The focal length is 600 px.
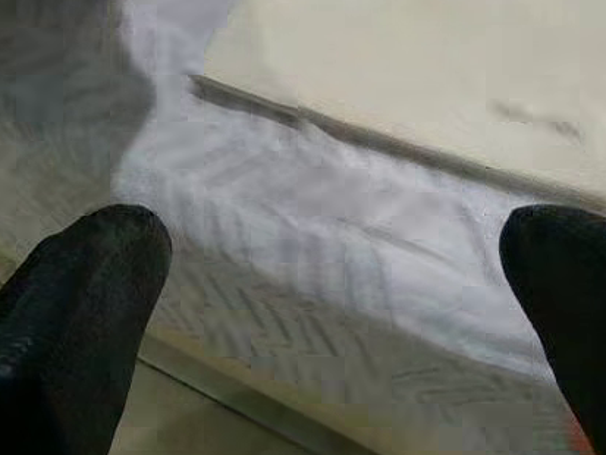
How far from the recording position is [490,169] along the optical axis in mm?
274

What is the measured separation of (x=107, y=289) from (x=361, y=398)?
1.074 ft

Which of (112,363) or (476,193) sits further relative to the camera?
(476,193)

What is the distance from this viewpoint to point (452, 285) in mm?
268

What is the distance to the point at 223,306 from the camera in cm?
36.0

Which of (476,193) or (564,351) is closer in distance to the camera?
(564,351)

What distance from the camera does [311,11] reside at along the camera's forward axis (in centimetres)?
32.6

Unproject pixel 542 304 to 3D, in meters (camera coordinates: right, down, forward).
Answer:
(0.038, 0.012, 0.094)

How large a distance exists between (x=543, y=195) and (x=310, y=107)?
118 millimetres

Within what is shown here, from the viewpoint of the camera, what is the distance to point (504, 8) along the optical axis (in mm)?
322

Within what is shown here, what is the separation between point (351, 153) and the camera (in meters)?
0.287

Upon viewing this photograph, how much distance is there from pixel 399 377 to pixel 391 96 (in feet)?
0.497

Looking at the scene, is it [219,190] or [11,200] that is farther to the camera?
[11,200]

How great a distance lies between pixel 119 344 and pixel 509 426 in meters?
0.284

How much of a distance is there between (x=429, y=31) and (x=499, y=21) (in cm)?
4.0

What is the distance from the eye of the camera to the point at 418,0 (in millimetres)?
327

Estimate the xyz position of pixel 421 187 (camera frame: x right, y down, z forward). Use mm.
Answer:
(56, -19, 279)

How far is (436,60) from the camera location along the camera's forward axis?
0.305 metres

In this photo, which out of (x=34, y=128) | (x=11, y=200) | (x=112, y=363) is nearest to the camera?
(x=112, y=363)

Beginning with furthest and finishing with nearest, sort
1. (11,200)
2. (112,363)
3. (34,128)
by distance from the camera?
(11,200)
(34,128)
(112,363)

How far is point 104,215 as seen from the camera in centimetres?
9.1

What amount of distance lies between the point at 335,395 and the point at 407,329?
0.138 meters

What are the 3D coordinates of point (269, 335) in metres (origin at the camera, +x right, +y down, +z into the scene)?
(-0.020, 0.065, 0.364)
